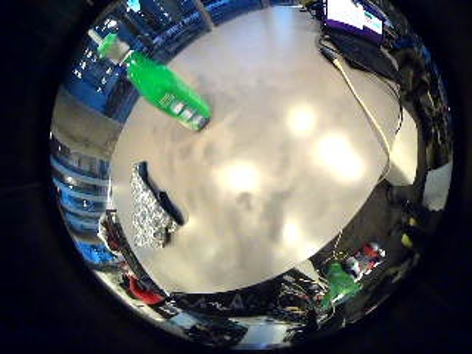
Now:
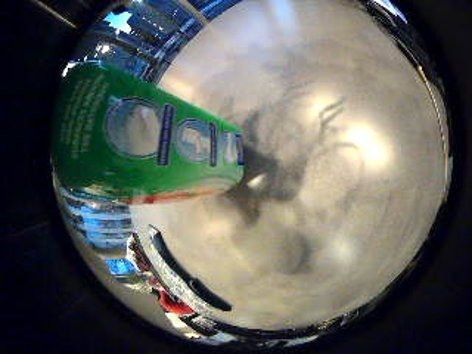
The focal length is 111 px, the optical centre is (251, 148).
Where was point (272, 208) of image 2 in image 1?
[219, 113]
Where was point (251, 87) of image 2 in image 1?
[222, 75]
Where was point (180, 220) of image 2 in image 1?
[170, 137]
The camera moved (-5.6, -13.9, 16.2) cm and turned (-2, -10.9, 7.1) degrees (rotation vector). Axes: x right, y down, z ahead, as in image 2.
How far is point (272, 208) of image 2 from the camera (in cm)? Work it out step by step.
Same point in image 1: (219, 113)
Lens distortion: too large to triangulate
Estimated depth ~ 9.2 cm
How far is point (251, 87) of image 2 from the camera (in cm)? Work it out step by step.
Same point in image 1: (222, 75)
Lens distortion: too large to triangulate
Estimated depth ~ 12.5 cm
